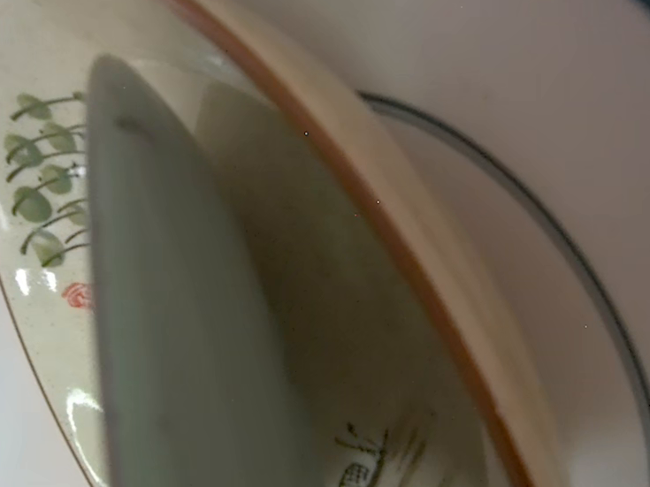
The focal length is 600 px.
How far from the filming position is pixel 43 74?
0.124 meters

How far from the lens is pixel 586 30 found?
2.44 inches

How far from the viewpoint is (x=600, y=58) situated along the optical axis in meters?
0.062

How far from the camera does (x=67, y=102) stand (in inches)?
5.18

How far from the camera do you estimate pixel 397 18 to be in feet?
0.257

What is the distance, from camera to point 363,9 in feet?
0.268

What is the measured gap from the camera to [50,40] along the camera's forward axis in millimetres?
112

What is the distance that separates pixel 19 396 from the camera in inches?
7.42
